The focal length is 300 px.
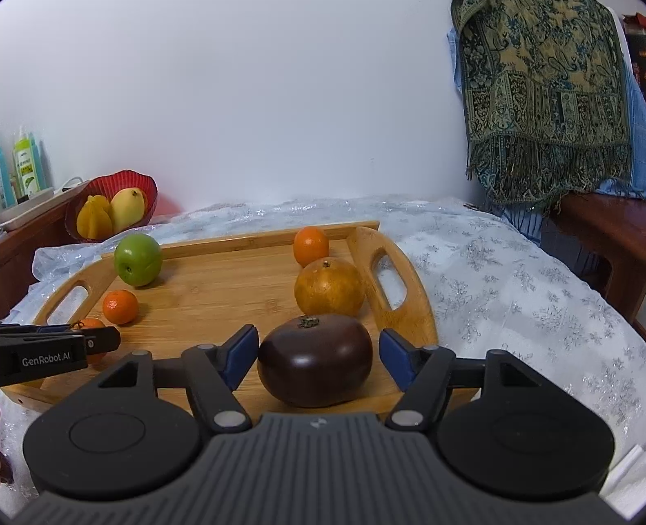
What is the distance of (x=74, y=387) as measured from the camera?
0.170 m

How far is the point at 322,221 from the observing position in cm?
46.3

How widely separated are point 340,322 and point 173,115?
65.9 centimetres

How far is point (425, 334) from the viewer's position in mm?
181

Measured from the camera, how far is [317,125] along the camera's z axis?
605 millimetres

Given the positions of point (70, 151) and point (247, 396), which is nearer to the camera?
point (247, 396)

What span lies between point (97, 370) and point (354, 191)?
607mm

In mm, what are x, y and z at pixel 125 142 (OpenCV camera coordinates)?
(-477, -289, 582)

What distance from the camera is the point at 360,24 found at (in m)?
0.498

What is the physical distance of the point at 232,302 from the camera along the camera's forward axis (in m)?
0.269

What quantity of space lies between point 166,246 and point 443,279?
1.085ft

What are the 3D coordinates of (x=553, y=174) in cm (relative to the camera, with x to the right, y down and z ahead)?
(50.5, -19.1, 50.5)

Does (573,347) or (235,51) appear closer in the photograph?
(573,347)

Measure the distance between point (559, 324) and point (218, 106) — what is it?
693mm

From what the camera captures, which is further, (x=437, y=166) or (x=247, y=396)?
(x=437, y=166)

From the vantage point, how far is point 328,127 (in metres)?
0.608

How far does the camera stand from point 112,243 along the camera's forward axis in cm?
41.3
